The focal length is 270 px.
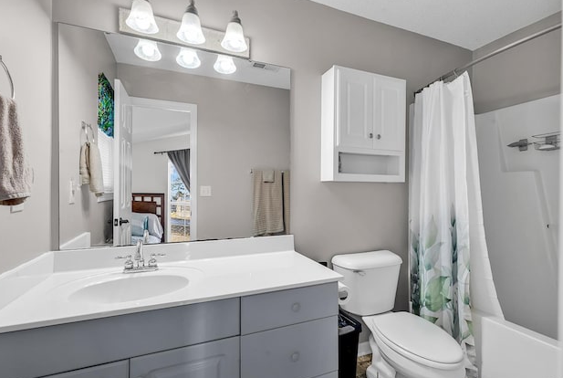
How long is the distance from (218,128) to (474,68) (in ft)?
7.67

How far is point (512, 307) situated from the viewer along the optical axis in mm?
2023

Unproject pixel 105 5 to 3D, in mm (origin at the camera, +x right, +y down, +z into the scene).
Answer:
(-884, -917, 1367)

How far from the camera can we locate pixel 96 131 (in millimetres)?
1397

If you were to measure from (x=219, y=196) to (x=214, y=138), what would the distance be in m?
0.34

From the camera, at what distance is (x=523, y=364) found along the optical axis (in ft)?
4.87

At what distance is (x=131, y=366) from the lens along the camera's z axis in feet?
3.06

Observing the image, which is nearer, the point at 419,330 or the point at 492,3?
the point at 419,330

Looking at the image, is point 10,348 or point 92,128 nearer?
point 10,348

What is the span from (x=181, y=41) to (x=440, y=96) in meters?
1.65

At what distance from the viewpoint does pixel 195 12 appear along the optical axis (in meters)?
1.42

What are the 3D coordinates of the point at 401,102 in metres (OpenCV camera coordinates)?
(0.83, -0.59, 1.88)

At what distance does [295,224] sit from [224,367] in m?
0.90

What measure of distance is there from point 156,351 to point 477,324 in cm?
186

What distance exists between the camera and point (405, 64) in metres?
2.13

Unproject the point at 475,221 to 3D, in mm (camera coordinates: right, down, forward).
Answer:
(1223, 205, 1726)

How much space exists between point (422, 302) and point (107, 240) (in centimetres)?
200

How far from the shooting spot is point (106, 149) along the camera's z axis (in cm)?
142

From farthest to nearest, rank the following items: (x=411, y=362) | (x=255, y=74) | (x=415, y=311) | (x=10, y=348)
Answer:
(x=415, y=311) > (x=255, y=74) > (x=411, y=362) > (x=10, y=348)

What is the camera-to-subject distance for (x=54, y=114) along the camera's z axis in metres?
1.26

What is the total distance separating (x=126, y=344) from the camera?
929 mm

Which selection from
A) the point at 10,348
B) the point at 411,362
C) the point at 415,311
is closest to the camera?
the point at 10,348
